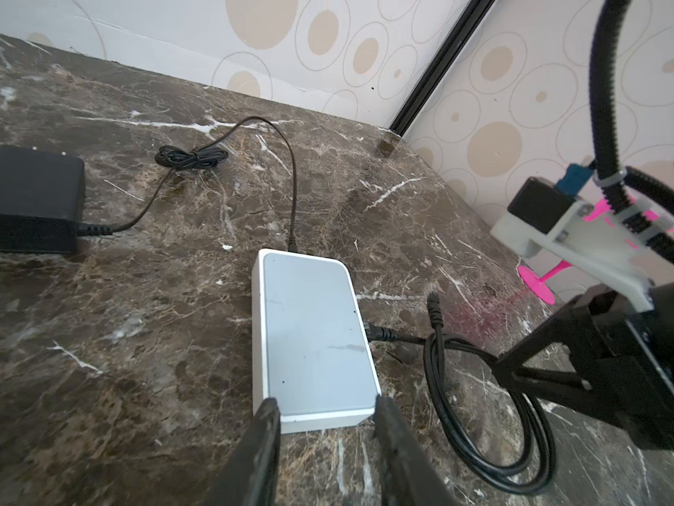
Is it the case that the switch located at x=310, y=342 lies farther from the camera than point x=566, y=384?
no

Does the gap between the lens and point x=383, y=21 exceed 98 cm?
no

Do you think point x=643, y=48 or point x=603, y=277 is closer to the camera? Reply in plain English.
That would be point x=603, y=277.

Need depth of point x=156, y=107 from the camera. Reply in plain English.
Its depth is about 26.9 cm.

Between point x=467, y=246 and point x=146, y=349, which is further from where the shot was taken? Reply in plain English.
I'd go with point x=467, y=246.

